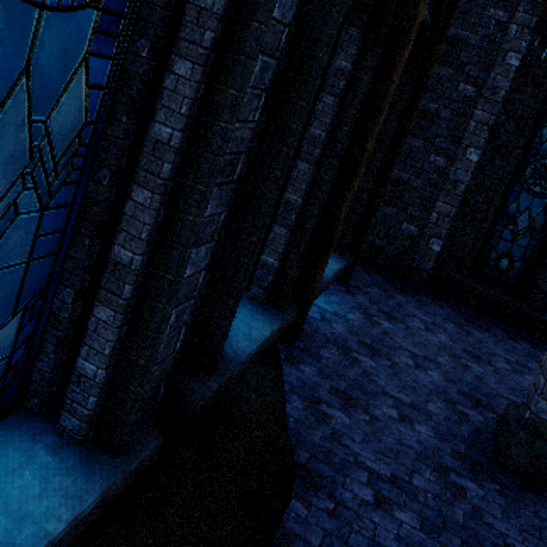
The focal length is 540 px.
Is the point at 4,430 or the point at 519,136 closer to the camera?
the point at 4,430

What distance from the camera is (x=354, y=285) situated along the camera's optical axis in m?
10.1

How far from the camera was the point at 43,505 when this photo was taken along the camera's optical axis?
345cm

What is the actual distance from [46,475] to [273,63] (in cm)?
295

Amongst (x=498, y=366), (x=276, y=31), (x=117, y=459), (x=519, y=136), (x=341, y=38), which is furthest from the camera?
(x=519, y=136)

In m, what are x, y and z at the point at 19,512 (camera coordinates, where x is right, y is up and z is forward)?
(-1.34, -1.23, 3.36)

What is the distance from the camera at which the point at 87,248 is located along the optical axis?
3.46m

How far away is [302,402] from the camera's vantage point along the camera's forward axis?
6284 millimetres

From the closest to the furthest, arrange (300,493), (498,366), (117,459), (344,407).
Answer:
(117,459) → (300,493) → (344,407) → (498,366)

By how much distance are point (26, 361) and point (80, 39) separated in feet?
6.71

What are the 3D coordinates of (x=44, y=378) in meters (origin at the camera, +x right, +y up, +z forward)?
(-1.44, -0.62, 3.80)

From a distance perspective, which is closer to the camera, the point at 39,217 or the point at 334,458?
the point at 39,217

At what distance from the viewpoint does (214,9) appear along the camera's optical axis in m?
2.79

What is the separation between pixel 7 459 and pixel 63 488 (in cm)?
37

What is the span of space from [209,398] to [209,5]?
326 cm

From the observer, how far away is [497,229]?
10.7m

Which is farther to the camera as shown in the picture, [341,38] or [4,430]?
[341,38]

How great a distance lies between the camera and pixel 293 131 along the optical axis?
421 centimetres

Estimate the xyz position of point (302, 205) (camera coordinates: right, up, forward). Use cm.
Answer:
(35, 81, 615)

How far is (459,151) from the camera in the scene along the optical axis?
10.1m

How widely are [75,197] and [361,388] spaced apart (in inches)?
184

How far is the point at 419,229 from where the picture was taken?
10827 millimetres

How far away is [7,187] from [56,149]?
32 cm
